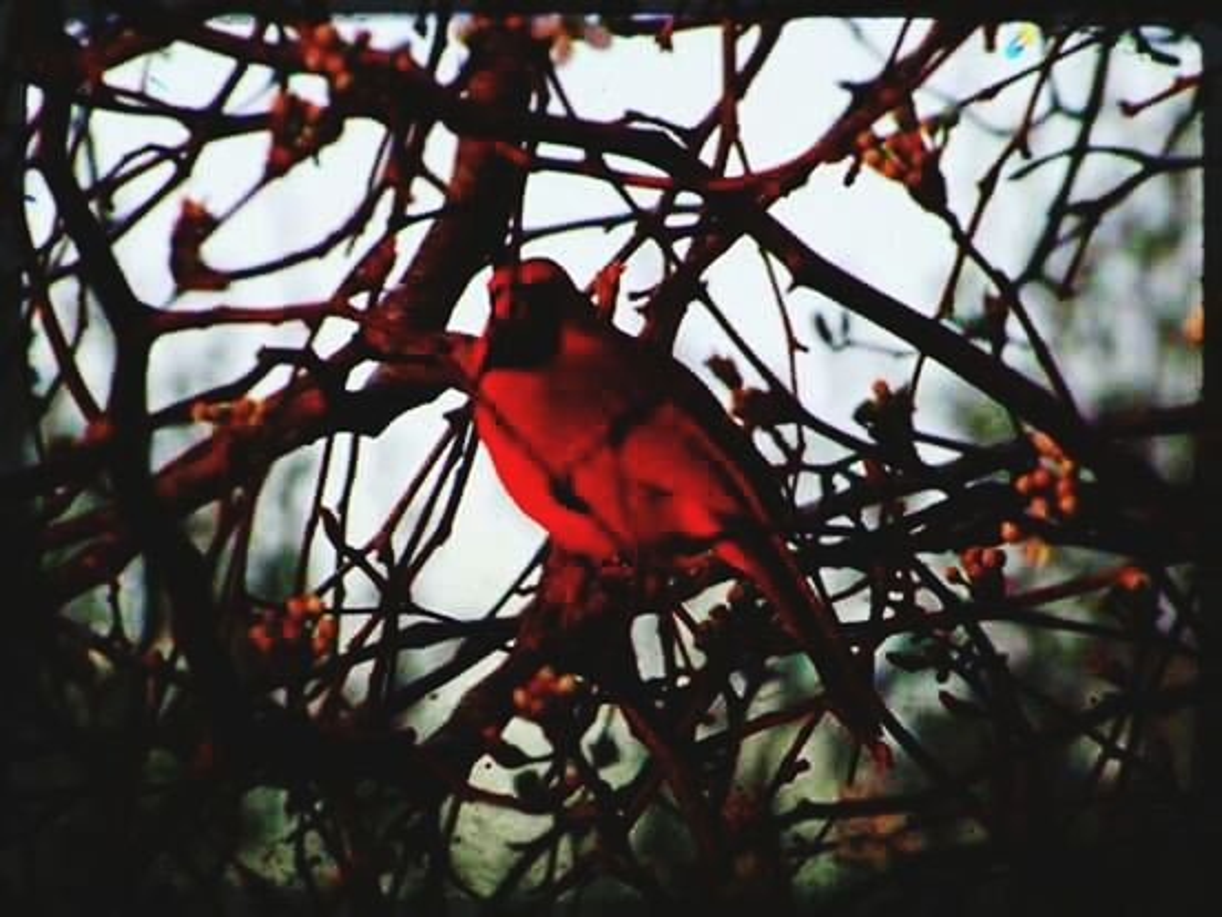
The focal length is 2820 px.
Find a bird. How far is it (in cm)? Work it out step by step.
Location: (640, 461)
Edge pixels: (490, 311), (879, 701)
Size in the image = √((879 − 490)² + (701 − 311)²) = 551 px
Real size ≈ 18.5 cm
Depth = focal length × real size / size in the image = 2820 × 18.5 / 551 = 94.7 cm
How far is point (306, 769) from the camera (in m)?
0.797
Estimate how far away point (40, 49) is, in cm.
78.4
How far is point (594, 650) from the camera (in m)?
0.916
